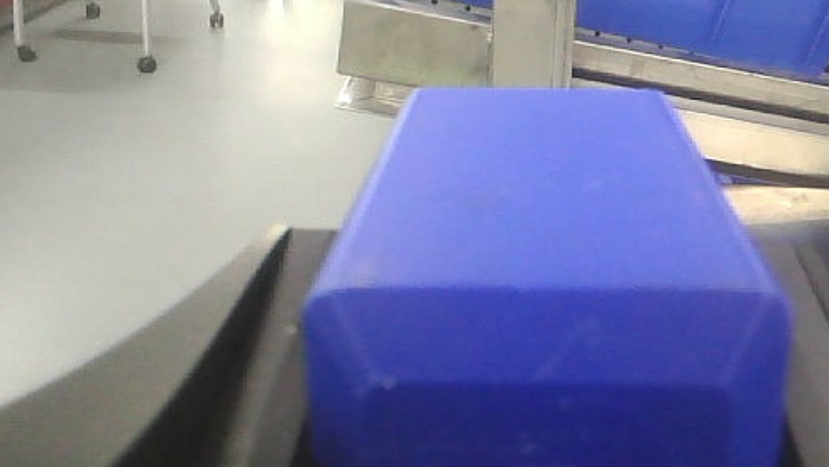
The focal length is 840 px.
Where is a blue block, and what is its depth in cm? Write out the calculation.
Pixel: (545, 318)
Endpoints: (305, 322), (789, 322)
Span in pixels = 789 - 305 = 484 px
Actual span ≈ 4.2 cm
Distance from the camera = focal length · actual span / span in pixels = 840 · 4.2 / 484 = 7.3 cm
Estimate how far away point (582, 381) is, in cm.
7.2
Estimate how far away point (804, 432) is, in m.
0.078
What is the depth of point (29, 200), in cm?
190.1
